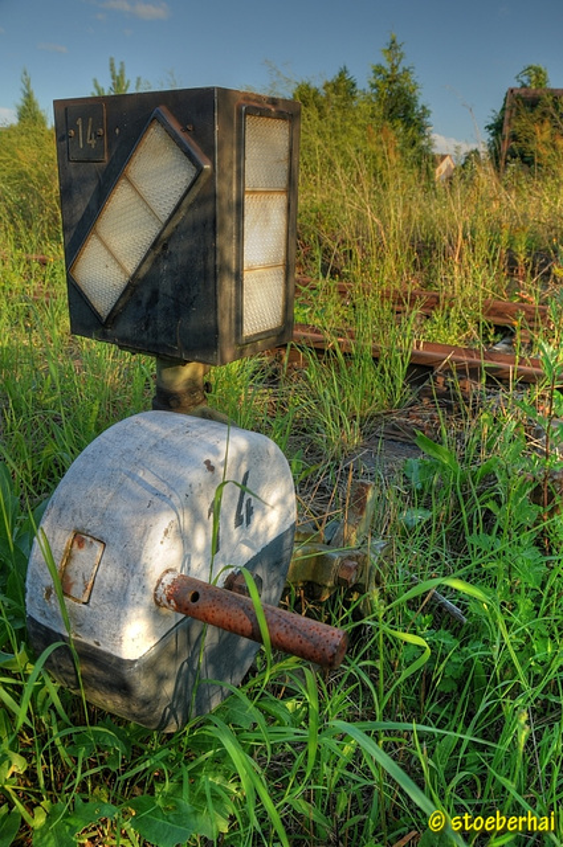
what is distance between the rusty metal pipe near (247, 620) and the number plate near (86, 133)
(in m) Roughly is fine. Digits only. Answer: 0.67
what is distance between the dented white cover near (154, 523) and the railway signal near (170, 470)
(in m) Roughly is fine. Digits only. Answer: 0.08
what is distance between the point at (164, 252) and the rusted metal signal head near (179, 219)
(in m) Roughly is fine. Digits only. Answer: 0.05
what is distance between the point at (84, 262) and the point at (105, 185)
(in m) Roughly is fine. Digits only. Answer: 0.12
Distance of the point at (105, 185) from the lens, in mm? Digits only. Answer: 1217
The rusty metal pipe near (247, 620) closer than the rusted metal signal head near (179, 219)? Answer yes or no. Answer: yes
